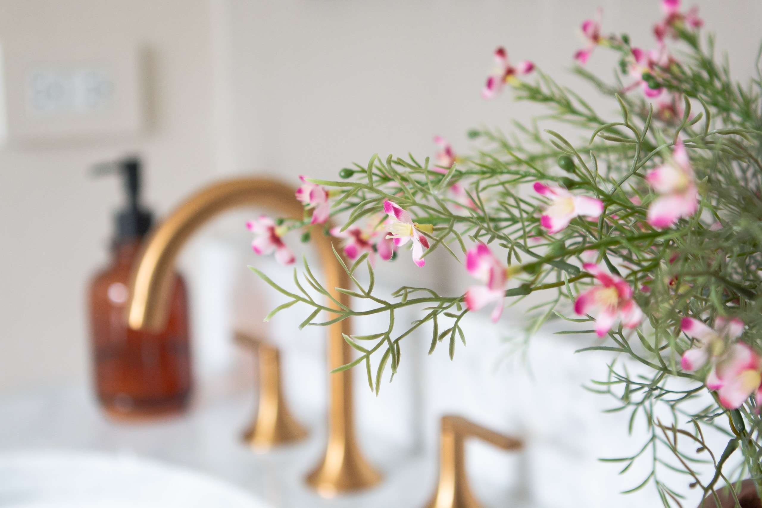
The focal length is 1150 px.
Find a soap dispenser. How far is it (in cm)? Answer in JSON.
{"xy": [126, 349], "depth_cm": 84.8}
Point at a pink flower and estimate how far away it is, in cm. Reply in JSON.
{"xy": [673, 190], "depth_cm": 42.8}
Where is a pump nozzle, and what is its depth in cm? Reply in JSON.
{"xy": [132, 208], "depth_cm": 83.7}
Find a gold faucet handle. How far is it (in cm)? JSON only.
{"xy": [269, 401], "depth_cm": 80.9}
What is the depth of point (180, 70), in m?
0.94
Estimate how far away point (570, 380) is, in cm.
66.7
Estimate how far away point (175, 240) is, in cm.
72.4
